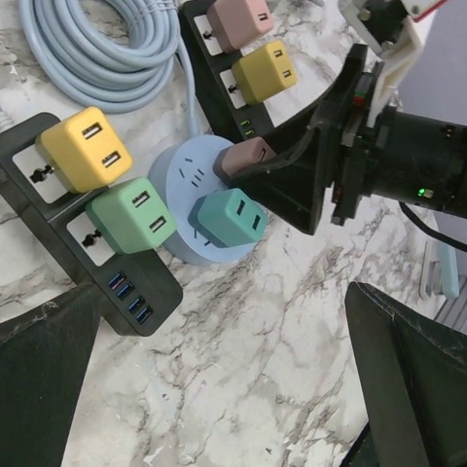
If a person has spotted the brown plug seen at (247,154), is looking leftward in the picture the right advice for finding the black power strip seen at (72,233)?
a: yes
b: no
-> a
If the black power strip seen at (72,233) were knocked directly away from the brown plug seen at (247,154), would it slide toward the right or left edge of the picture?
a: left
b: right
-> a
